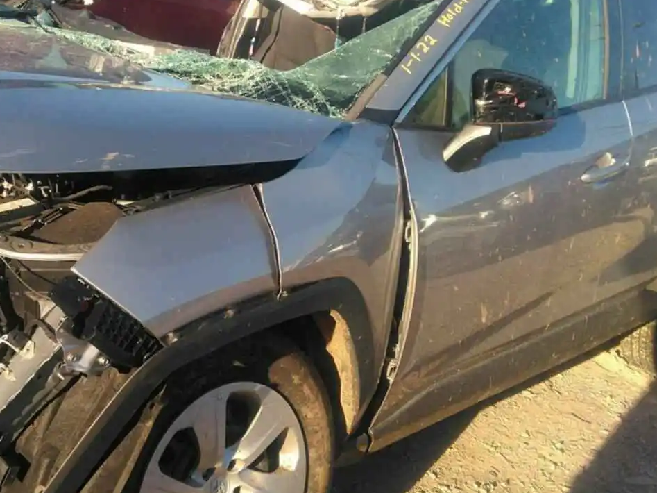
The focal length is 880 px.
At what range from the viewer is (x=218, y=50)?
13.2 feet

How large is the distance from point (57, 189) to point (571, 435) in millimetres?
2565

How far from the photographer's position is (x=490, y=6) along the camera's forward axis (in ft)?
9.12

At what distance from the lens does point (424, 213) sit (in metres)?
2.51

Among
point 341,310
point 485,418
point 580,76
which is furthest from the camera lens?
point 485,418

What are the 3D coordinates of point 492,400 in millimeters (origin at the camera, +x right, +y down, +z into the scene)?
(695, 656, 4026)

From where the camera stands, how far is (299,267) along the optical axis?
7.22ft

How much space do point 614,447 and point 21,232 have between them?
2697 mm

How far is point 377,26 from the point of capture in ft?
9.75

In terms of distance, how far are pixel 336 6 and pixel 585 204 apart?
1.07 meters

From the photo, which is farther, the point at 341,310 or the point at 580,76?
the point at 580,76

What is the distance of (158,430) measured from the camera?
206cm

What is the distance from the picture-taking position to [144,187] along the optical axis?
2.17 metres

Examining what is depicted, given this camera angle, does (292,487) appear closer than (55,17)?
Yes

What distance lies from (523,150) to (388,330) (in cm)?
75

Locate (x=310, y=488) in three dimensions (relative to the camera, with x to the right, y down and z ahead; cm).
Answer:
(-6, 66, 252)

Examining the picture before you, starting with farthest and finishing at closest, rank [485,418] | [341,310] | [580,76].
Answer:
[485,418] > [580,76] > [341,310]

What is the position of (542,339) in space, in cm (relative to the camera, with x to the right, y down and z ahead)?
(74, 32, 328)

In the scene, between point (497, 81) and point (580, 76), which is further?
point (580, 76)

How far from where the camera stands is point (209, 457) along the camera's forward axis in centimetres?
225

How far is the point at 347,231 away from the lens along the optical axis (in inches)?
90.9

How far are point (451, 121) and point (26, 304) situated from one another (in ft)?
4.39

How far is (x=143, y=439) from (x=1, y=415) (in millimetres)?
332
